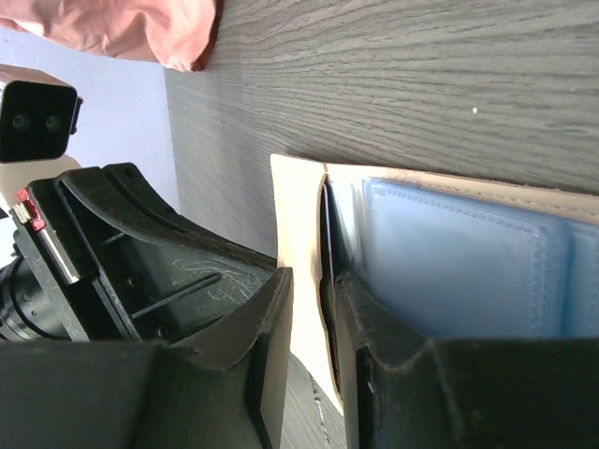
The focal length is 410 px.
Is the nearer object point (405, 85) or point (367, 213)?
point (405, 85)

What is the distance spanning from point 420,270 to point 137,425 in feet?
0.297

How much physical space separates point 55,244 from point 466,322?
0.182 metres

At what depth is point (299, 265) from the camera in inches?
7.25

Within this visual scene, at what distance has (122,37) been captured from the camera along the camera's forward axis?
1.188ft

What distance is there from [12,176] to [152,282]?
3.46 inches

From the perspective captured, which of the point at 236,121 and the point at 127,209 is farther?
the point at 236,121

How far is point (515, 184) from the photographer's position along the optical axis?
0.265 feet

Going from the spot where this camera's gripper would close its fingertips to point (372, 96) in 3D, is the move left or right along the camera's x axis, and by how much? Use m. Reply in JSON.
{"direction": "right", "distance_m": 0.018}

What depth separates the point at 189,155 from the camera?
0.446 metres

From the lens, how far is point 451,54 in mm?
91

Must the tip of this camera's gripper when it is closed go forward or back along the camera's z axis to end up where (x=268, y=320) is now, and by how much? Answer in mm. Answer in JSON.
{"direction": "back", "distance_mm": 55}

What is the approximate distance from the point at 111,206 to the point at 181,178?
334 millimetres

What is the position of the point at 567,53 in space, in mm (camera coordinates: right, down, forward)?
(46, -29, 67)

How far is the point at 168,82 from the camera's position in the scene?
502 mm

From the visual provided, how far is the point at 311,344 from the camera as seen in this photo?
184 mm

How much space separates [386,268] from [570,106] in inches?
2.78

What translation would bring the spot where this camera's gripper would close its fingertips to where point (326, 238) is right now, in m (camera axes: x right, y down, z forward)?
(0.006, -0.015, 0.010)

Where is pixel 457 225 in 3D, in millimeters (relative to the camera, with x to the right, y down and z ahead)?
(38, 0, 95)

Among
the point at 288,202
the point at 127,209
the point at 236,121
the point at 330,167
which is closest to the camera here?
the point at 330,167

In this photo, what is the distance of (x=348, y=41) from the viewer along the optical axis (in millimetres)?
129

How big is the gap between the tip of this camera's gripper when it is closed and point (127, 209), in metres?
0.109

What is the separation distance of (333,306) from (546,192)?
0.317ft

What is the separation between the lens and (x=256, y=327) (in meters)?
0.089

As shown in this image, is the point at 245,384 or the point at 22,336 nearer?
the point at 245,384

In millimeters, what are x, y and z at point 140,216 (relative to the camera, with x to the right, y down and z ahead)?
(-79, -4, 206)

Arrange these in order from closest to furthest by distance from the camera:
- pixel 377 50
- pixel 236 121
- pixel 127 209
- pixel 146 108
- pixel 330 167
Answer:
1. pixel 377 50
2. pixel 330 167
3. pixel 127 209
4. pixel 236 121
5. pixel 146 108
